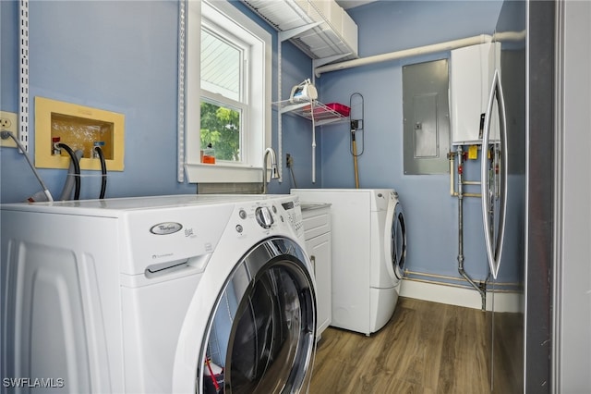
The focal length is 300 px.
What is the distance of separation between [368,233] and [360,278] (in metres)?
0.32

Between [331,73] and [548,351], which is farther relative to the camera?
[331,73]

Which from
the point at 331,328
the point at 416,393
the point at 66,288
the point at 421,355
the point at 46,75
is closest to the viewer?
the point at 66,288

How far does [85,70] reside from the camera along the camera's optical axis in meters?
1.26

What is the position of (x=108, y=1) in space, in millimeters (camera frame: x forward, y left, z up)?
(1335, 829, 866)

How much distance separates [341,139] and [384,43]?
98 cm

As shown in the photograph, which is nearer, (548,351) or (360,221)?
(548,351)

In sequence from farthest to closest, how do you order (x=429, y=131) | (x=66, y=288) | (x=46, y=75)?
(x=429, y=131) → (x=46, y=75) → (x=66, y=288)

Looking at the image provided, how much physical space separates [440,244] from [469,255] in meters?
0.23

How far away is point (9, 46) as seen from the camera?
1050mm

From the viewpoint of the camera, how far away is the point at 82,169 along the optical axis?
4.13 ft

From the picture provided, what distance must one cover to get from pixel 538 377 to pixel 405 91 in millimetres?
2524

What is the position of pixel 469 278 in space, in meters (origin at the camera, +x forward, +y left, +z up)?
(2.53, -1.46, -0.69)

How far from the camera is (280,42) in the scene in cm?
255

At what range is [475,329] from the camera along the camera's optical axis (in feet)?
7.06

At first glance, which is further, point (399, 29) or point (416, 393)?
point (399, 29)

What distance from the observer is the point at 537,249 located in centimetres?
73

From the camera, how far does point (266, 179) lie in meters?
2.18

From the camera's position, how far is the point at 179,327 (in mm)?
685

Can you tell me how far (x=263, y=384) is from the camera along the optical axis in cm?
103

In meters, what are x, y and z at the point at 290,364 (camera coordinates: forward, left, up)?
(1.13, 0.02, -0.63)

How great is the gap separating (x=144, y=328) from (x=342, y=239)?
5.43ft

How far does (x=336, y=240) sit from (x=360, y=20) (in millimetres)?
2257
